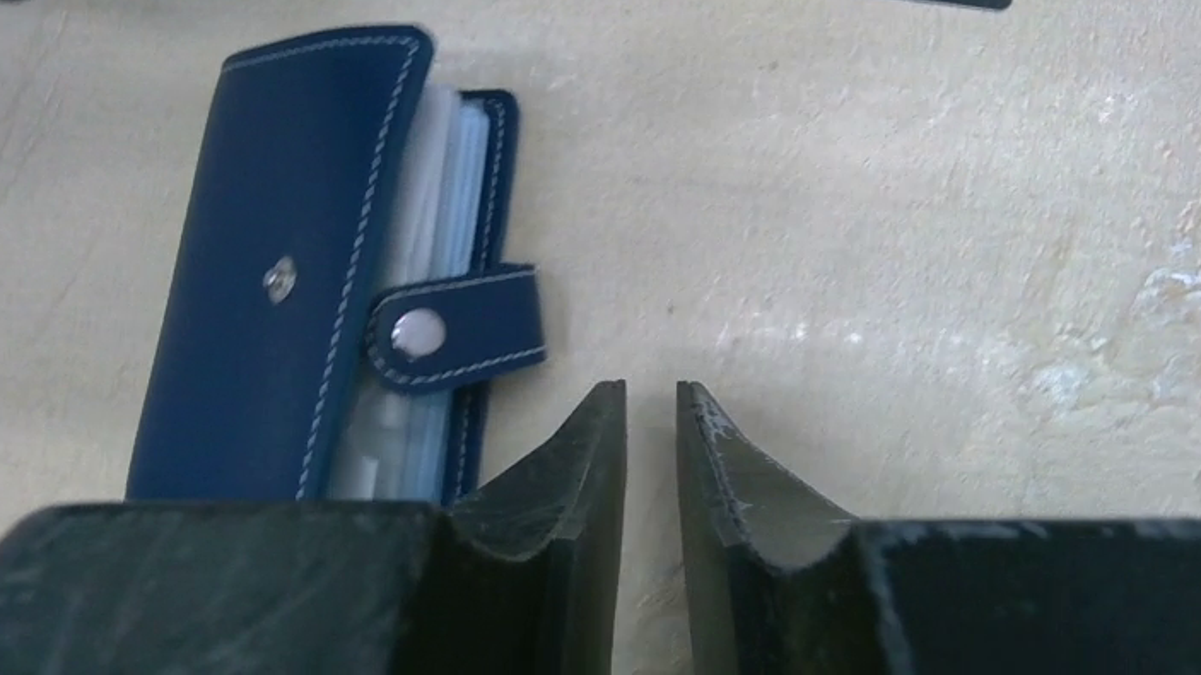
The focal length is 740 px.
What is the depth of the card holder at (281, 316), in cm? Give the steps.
True size ≈ 8.1 cm
Opposite edges: (335, 444), (341, 29)
Size in the image = √((341 − 335)² + (444 − 29)²) = 415 px
Distance from the camera = focal length × true size / size in the image = 740 × 8.1 / 415 = 14.4 cm
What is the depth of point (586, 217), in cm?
17.6
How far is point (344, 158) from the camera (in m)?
0.140
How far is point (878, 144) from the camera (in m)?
0.171
